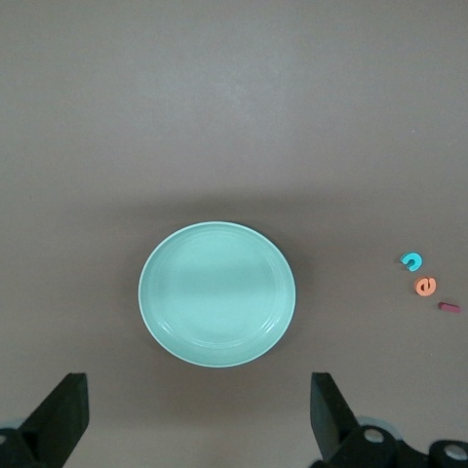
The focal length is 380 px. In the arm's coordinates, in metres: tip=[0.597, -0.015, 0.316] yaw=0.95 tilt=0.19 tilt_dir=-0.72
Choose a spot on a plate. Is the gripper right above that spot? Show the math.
Plate: pixel (217, 285)
Going straight down, the gripper lands at: (220, 216)
Offset right in the image ≈ -0.005 m
Offset up in the image ≈ -0.090 m
Image right, in the arm's axes = (cos(yaw), sin(yaw)) = (cos(0.95), sin(0.95)) = (0.582, 0.813)
Image up, in the arm's axes = (-sin(yaw), cos(yaw)) = (-0.813, 0.582)
Move = offset right · image right + offset up · image up = -0.005 · (0.582, 0.813) + (-0.090) · (-0.813, 0.582) = (0.070, -0.056) m
Target = tip + move = (0.597, -0.015) + (0.070, -0.056) = (0.667, -0.071) m
Length of the move = √(0.070² + (-0.056)²) = 0.090 m
Lined up (within 0.02 m)? 0.090 ≥ 0.02, so no
